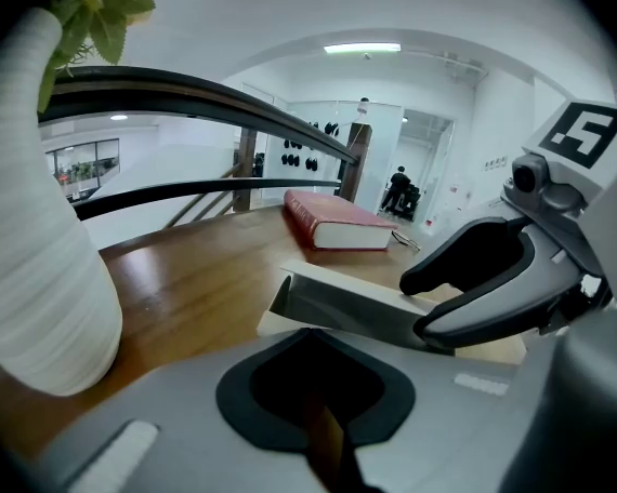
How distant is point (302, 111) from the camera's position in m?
3.015

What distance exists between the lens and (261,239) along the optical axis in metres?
0.260

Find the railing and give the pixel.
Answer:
(208, 93)

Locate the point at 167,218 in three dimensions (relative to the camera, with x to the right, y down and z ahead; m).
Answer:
(-1.479, -0.302, 1.396)

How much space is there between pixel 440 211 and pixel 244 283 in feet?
8.148

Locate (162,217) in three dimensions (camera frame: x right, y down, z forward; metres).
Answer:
(-1.501, -0.310, 1.354)

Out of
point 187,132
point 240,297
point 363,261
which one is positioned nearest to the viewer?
point 240,297

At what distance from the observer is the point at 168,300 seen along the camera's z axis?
0.118 m

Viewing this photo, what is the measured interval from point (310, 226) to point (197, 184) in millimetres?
295

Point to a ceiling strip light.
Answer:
(362,47)

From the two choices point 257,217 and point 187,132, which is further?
point 187,132

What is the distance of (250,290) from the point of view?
15.7 centimetres

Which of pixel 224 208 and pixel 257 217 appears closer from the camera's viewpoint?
pixel 257 217

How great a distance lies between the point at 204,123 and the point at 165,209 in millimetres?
2109

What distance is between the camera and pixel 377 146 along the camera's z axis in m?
2.597

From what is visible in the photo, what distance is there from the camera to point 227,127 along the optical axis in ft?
7.190

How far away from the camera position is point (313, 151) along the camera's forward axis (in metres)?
3.224

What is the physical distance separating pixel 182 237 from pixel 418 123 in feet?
14.656

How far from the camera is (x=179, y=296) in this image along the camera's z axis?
0.126 meters
